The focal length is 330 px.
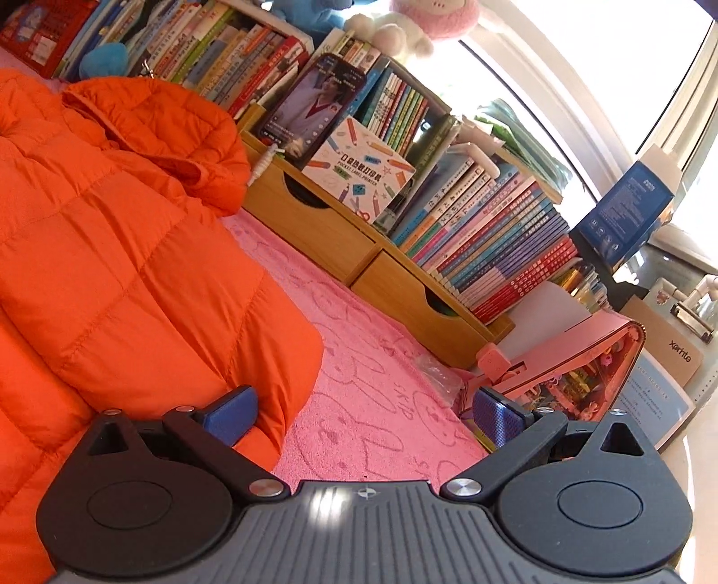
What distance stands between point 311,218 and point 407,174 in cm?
13.5

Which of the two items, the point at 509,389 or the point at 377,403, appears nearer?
the point at 377,403

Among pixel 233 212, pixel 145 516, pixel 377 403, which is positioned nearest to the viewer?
pixel 145 516

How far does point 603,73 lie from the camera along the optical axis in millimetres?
478

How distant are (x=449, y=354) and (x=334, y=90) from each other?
1.377ft

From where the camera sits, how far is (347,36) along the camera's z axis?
36.8 centimetres

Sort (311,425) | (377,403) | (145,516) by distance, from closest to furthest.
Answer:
(145,516)
(311,425)
(377,403)

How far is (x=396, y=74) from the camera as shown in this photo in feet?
1.338

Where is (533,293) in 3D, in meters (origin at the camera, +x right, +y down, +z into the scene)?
(0.276, -0.027, 0.506)

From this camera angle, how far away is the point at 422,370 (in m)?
0.406

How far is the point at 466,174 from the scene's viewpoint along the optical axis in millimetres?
430

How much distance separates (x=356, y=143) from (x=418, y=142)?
0.123 meters

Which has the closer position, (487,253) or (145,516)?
(145,516)

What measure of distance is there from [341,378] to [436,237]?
0.267 meters

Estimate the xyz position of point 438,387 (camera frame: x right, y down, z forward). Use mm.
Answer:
(86, 93, 390)

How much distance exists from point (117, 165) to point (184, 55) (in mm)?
299

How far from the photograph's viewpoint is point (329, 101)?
0.389 m

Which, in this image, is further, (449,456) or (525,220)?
(525,220)

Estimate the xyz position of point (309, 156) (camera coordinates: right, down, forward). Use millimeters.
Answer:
(-73, -197, 397)

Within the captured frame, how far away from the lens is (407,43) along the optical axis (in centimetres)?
38.5

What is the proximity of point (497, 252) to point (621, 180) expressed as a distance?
290mm

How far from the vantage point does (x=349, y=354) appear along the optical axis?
32.0 cm

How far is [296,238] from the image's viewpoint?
41.7 centimetres
